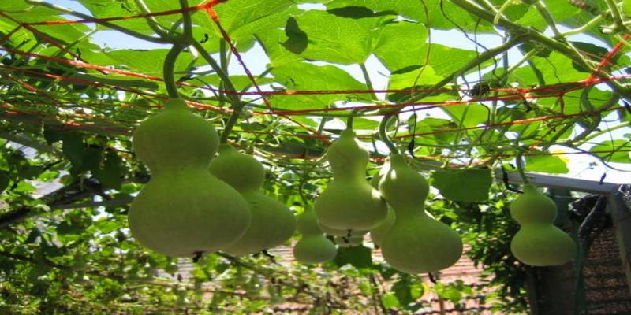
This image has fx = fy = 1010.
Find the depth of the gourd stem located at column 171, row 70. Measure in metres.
Approximately 1.84 metres.
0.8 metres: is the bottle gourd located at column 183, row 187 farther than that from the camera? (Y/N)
Y
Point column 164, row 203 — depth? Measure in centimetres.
Roughly 173 centimetres from the viewpoint.
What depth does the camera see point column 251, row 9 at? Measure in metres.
Looks like 2.27 metres.
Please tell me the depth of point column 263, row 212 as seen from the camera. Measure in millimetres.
I'd estimate 2032 millimetres.
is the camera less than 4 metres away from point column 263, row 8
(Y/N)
Y
